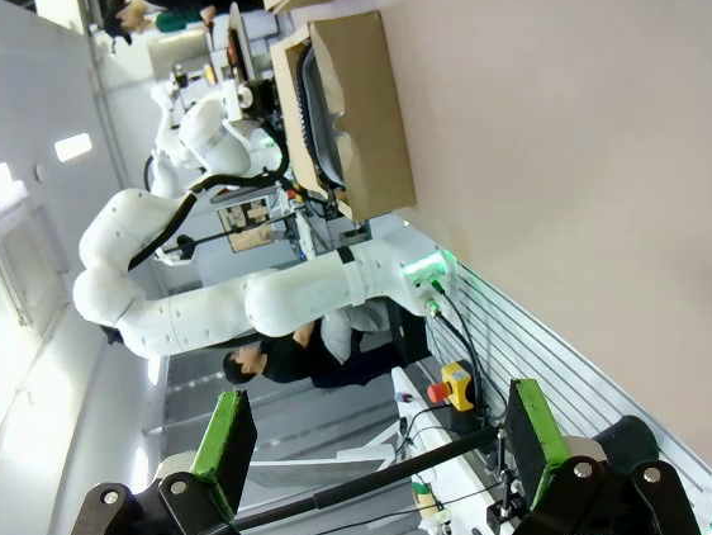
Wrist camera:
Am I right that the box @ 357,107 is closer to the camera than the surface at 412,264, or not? Yes.
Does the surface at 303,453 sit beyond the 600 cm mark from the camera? No.
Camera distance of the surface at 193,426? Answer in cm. 384.7 cm.
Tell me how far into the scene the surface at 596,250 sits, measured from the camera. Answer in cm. 27.3 cm.
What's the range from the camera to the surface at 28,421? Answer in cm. 203.0 cm.
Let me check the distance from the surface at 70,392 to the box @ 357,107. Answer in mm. 3061 mm.
